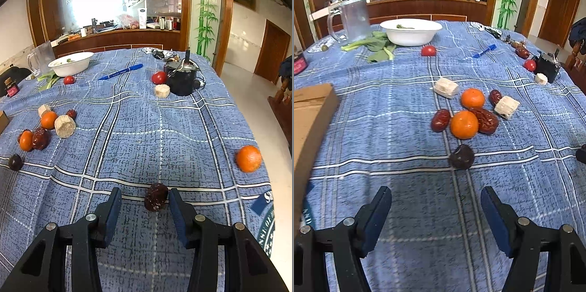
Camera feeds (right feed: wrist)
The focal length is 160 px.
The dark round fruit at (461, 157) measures 2.7cm across.
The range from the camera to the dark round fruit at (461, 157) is 16.1cm.
